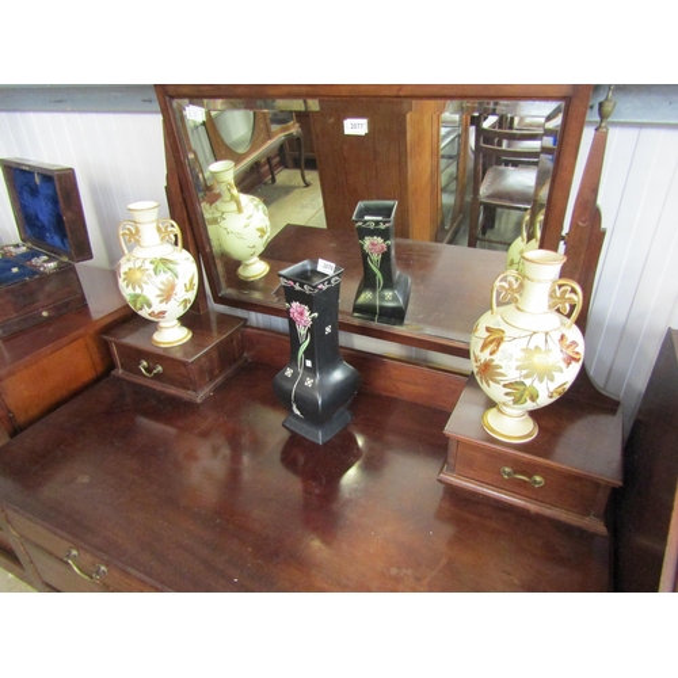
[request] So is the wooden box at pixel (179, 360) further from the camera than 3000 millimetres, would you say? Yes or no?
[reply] no
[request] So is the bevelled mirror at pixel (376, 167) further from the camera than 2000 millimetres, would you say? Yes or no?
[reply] no
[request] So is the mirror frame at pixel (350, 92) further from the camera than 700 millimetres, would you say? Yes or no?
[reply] yes
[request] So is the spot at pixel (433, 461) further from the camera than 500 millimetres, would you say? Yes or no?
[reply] yes
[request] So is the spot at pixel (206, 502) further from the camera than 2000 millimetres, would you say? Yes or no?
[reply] no
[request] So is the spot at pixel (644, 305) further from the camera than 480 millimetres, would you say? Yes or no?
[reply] yes
